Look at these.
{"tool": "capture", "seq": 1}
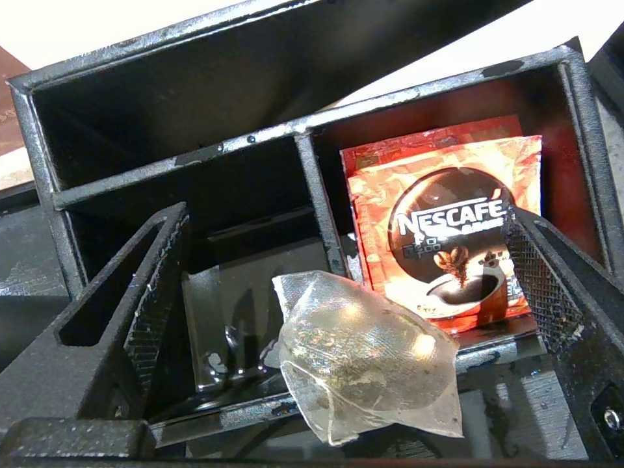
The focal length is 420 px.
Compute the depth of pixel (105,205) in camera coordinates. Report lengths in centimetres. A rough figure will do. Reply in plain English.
Pixel (105,205) sits about 13 centimeters away.
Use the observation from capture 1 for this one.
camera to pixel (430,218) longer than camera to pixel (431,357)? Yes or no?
Yes
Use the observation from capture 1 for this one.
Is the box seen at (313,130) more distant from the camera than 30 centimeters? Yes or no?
No
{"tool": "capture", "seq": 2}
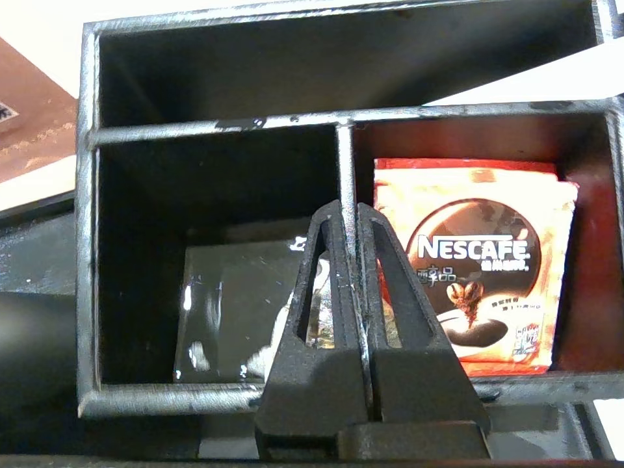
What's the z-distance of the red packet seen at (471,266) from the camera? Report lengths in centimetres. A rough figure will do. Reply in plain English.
Its depth is about 15 centimeters.
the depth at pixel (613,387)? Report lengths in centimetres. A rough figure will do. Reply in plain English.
Maybe 12 centimeters.
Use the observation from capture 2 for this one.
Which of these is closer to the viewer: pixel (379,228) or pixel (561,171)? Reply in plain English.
That's pixel (379,228).
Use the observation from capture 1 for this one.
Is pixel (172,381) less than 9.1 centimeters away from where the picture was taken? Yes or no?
No
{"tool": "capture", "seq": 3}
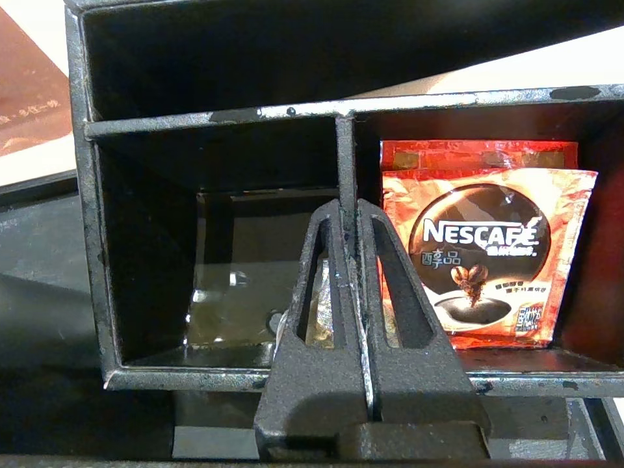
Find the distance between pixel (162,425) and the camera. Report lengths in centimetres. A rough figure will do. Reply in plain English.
18 centimeters.
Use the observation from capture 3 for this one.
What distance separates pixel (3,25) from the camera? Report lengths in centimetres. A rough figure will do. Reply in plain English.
It's 16 centimeters away.
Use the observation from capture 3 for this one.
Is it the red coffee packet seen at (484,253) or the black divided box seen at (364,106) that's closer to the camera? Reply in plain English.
The closer one is the black divided box.
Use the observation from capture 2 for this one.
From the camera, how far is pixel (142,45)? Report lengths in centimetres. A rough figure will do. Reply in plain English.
Close to 15 centimeters.
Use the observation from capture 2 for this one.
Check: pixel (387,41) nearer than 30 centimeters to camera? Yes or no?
Yes
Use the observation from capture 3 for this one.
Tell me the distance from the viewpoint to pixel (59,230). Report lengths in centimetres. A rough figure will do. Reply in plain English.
Around 22 centimeters.
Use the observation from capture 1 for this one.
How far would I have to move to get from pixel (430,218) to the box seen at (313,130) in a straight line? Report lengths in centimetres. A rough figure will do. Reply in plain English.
Estimated: 5 centimeters.
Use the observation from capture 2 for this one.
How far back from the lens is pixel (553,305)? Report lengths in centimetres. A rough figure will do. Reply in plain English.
15 centimeters, roughly.
